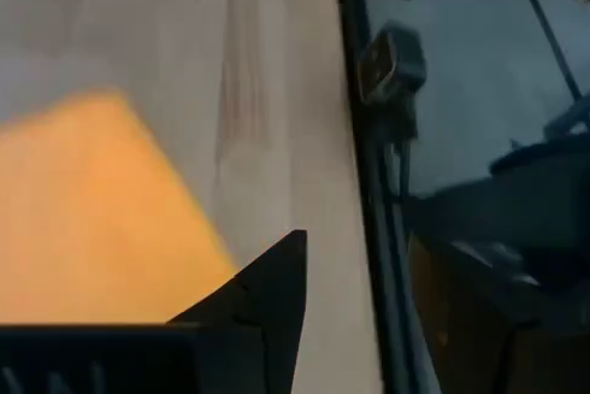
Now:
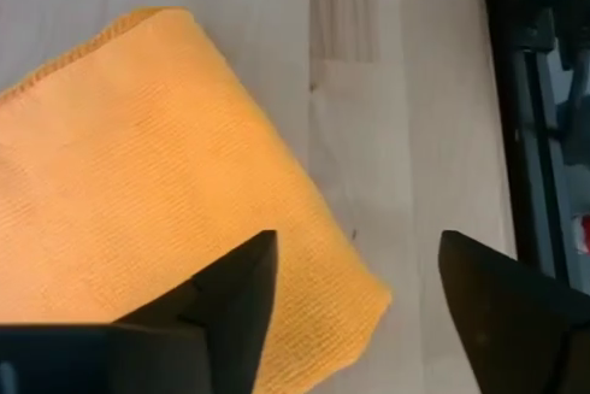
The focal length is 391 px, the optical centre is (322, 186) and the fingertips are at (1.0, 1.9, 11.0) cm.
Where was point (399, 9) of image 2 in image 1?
[286, 106]
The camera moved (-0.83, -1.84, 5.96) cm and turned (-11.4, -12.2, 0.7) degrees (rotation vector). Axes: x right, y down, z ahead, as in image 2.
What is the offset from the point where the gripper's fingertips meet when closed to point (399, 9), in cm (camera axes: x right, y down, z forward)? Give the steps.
In image 1: (286, 106)
Lens distortion: small
With the camera's turn undone = (286, 106) rotated by (11.4, 12.2, -0.7) degrees = (369, 20)
Disparity in x = 369 - 399 = -30 px
Pixels from centre = 369 - 322 = 47 px
Depth = (focal length * move right - pixels from centre * move ahead) / disparity = (391 * (-0.83) - 47 * 5.96) / (-30) = (-324.53 - 280.12) / (-30) = -604.65 / (-30) = 20.2 cm
Right of the camera = (x - centre x) * depth / focal length = (399 - 322) * 20.2 / 391 = 4.0 cm
Down from the camera = (y - centre y) * depth / focal length = (9 - 186) * 20.2 / 391 = -9.1 cm
Offset = (right, down, depth) - fingertips = (4.0, -9.1, 20.2) - (1.0, 1.9, 11.0) = (3.0, -11.0, 9.2) cm
Between the fingers? no
